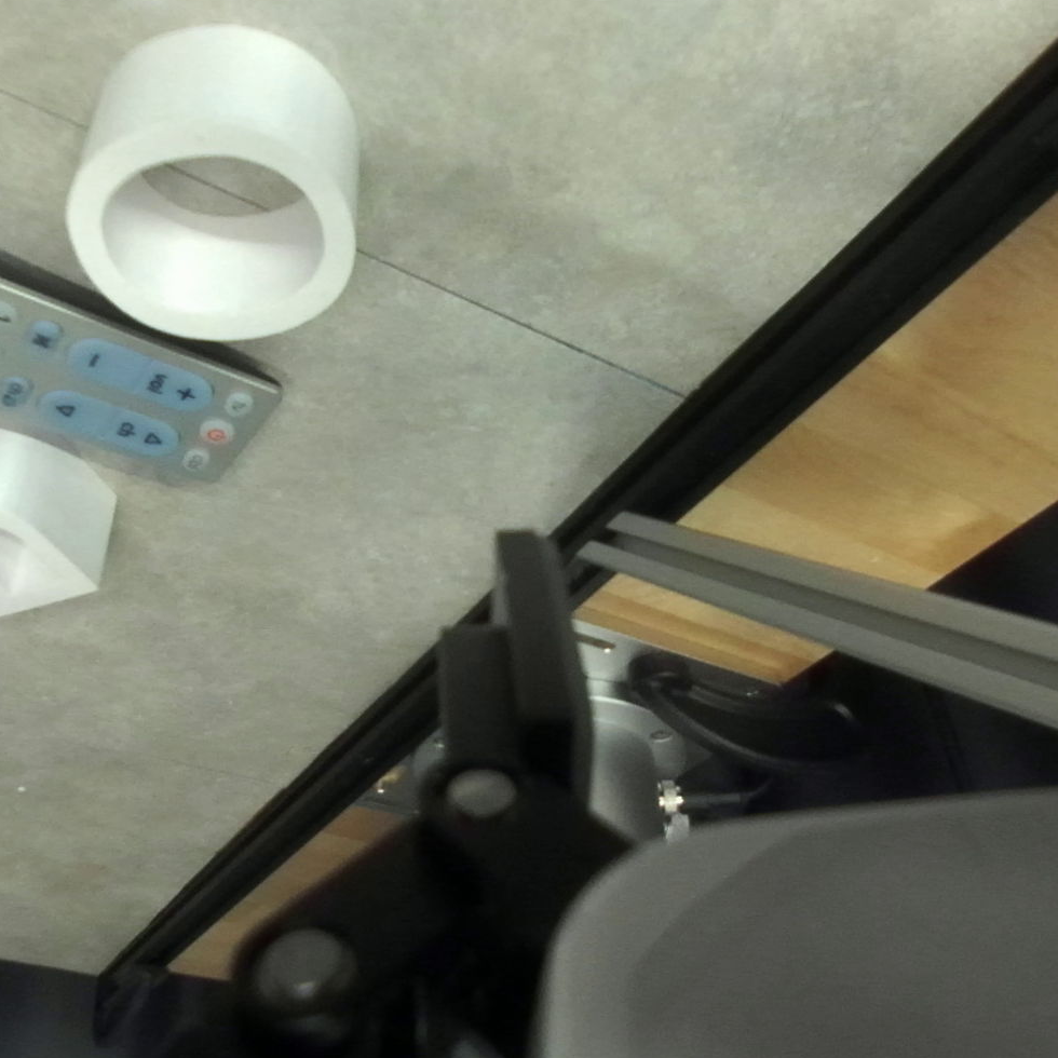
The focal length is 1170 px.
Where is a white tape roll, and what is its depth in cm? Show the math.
Pixel: (214, 93)
Edges: (206, 338), (218, 25)
Size in the image = √((218 − 206)² + (338 − 25)²) = 313 px
True size ≈ 7.2 cm
Distance from the camera = focal length × true size ÷ size in the image = 1170 × 7.2 ÷ 313 = 26.9 cm
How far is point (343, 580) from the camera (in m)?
0.443
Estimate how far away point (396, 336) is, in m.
0.348
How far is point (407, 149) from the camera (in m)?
0.299
